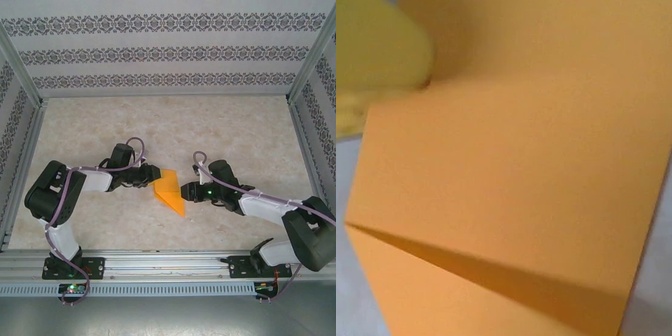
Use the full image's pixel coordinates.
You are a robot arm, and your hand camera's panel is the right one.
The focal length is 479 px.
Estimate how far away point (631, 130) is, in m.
0.140
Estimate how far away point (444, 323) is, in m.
0.156
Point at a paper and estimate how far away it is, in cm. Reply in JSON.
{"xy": [535, 176], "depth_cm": 14.7}
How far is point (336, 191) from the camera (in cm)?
24.3
